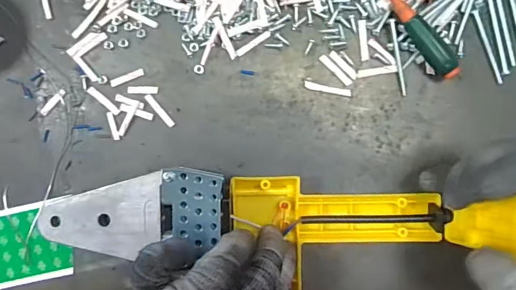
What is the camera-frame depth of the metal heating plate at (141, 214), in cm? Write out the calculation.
Edges: (38, 231), (224, 199)
True size across the view: about 13.5 cm
Apparent size = sqrt((224 - 38)^2 + (231 - 199)^2) = 189 px
Focal length: about 410 px
Depth = focal length * true size / apparent size = 410 * 13.5 / 189 = 29.3 cm
